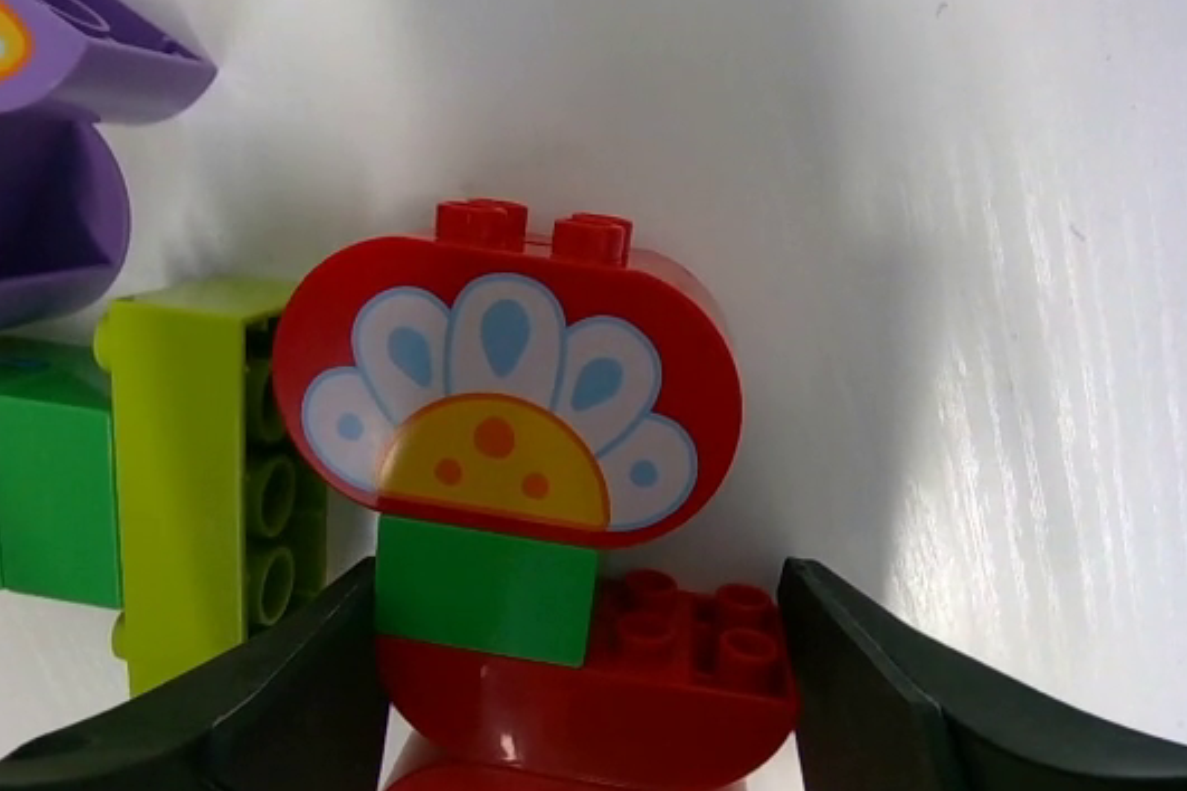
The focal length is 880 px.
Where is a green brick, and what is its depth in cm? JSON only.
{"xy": [468, 588], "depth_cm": 12.5}
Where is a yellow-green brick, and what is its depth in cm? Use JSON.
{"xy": [220, 499], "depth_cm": 12.5}
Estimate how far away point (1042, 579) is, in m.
0.149
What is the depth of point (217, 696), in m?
0.088
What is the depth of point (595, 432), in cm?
11.6
